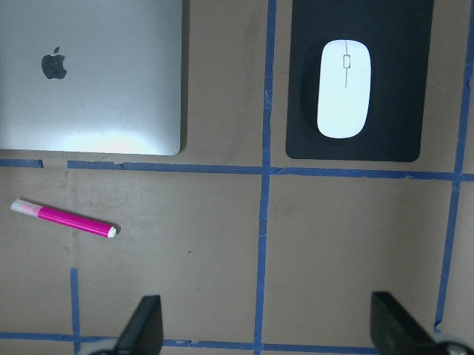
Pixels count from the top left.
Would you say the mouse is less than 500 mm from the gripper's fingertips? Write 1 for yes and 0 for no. 1
